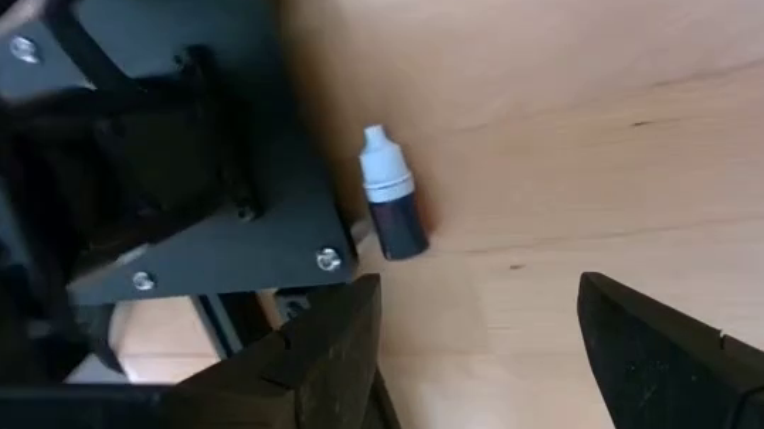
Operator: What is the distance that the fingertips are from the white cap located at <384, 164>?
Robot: 67 millimetres
